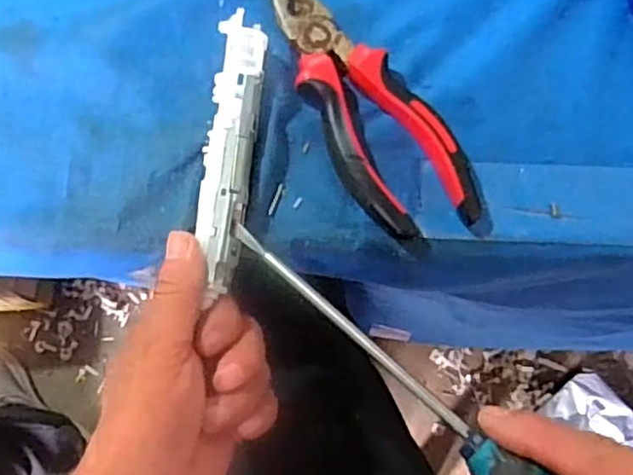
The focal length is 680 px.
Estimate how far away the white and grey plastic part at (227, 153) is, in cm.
33.8
